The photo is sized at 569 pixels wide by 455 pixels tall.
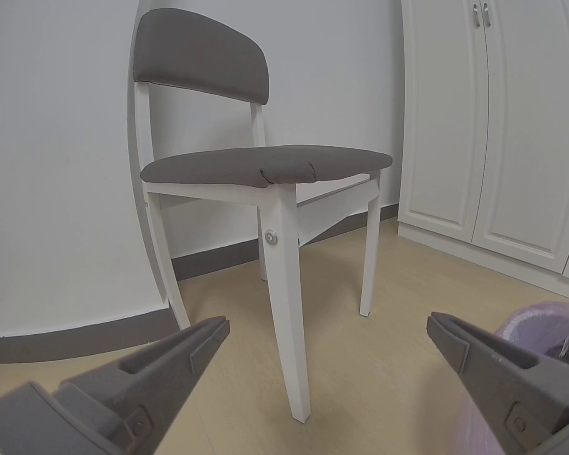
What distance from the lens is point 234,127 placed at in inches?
28.82

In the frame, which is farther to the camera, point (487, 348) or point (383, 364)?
point (383, 364)

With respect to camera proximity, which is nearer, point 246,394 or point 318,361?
point 246,394

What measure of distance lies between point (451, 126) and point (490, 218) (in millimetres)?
411

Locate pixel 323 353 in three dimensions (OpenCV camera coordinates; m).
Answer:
(0.082, 0.298, 0.466)

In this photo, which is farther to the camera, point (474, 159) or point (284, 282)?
point (474, 159)

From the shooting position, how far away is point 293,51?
725 millimetres

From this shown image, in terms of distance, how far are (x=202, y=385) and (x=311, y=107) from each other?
3.263 ft

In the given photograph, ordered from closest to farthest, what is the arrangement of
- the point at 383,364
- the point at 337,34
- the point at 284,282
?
the point at 284,282 < the point at 383,364 < the point at 337,34

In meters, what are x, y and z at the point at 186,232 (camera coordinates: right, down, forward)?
(-0.352, 0.021, 0.761)

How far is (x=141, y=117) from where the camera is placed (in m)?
0.37

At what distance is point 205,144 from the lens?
702 millimetres

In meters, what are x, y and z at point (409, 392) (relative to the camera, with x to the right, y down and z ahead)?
(0.233, 0.340, 0.329)

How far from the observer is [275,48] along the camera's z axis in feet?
2.27

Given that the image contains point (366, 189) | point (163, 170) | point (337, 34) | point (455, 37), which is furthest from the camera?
point (337, 34)

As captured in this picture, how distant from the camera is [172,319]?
20.42 inches

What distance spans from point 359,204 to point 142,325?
577 millimetres

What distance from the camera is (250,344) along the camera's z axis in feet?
1.67

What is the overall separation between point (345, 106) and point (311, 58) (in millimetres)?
277

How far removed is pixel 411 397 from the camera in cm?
31.8

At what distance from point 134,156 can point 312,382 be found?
59.4 centimetres

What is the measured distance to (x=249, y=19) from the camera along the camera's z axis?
60.8cm

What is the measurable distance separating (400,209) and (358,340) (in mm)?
745
